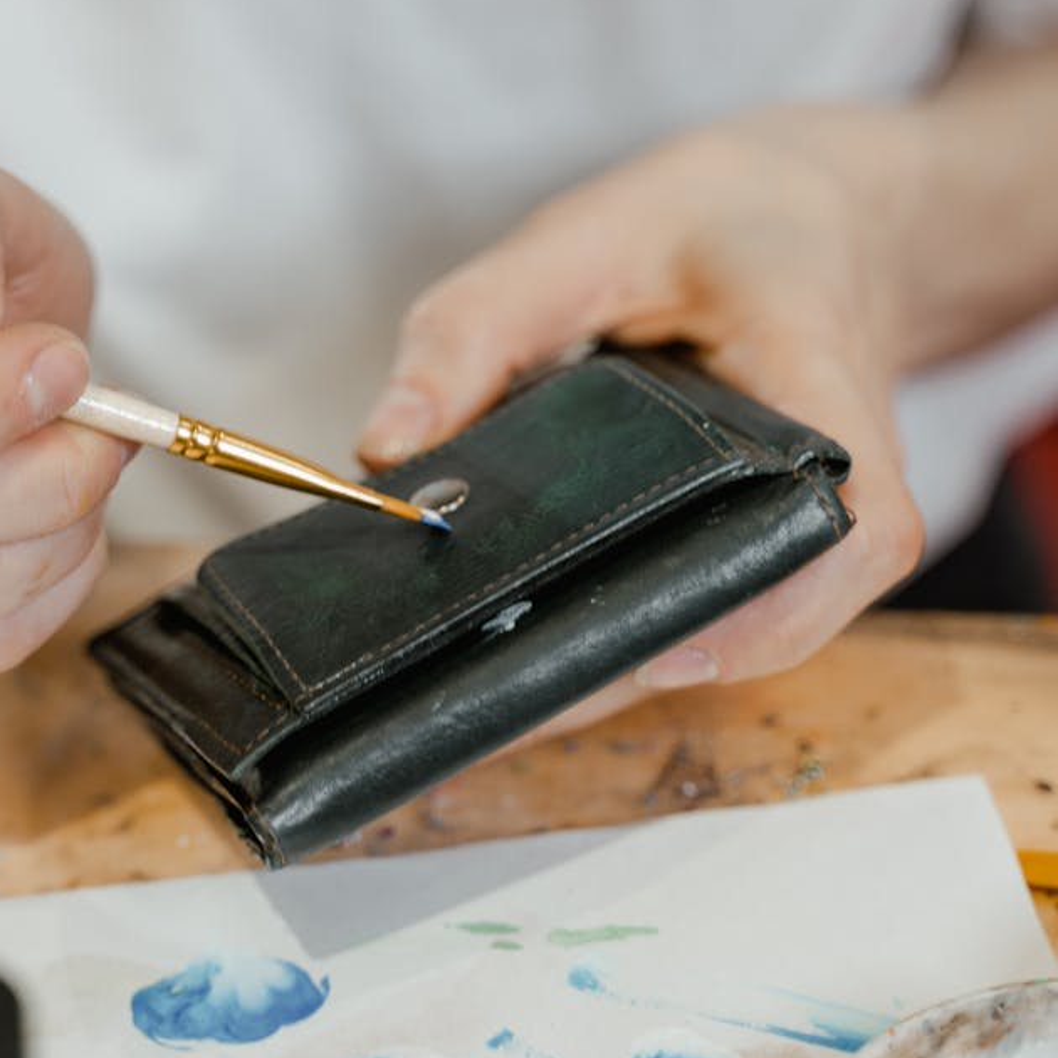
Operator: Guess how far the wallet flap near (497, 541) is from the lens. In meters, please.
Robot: The wallet flap near (497, 541) sits about 0.498 meters away.
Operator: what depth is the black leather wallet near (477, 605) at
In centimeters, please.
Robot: Looks like 48.7 centimeters.
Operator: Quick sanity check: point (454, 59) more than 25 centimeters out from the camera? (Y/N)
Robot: Y
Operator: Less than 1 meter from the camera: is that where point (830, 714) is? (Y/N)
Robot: Y
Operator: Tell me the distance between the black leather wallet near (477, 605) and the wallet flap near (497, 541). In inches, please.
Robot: Roughly 0.6 inches.
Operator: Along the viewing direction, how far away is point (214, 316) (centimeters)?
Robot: It's about 65.2 centimeters away.
